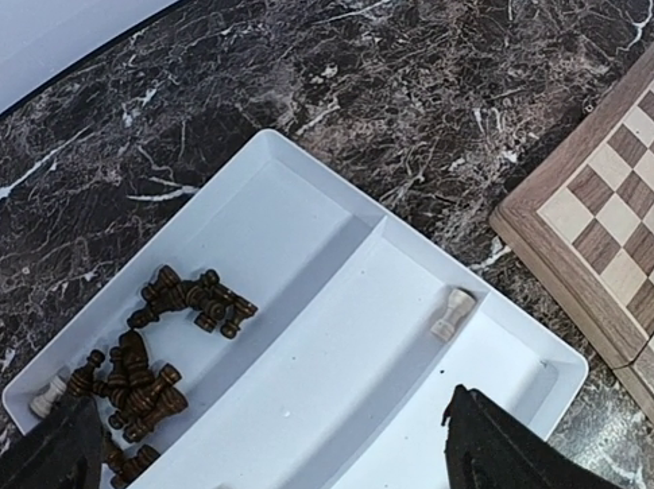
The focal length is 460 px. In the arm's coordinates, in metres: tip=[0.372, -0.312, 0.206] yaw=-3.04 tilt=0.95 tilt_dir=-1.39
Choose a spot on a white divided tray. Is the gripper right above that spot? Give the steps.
White divided tray: at (318, 406)
Going straight down, the gripper lands at: (308, 423)
Offset right in the image ≈ 0.007 m
Offset up in the image ≈ 0.010 m
Image right, in the arm's axes = (cos(yaw), sin(yaw)) = (cos(-3.04), sin(-3.04)) = (-0.995, -0.101)
Image up, in the arm's axes = (-sin(yaw), cos(yaw)) = (0.101, -0.995)
Move = offset right × image right + offset up × image up = 0.007 × (-0.995, -0.101) + 0.010 × (0.101, -0.995) = (-0.006, -0.011) m
Goal = tip + move = (0.372, -0.312) + (-0.006, -0.011) = (0.366, -0.323) m
Length of the move = √((-0.006)² + (-0.011)²) = 0.013 m
Lined up (within 0.02 m)? 0.013 < 0.02, so yes
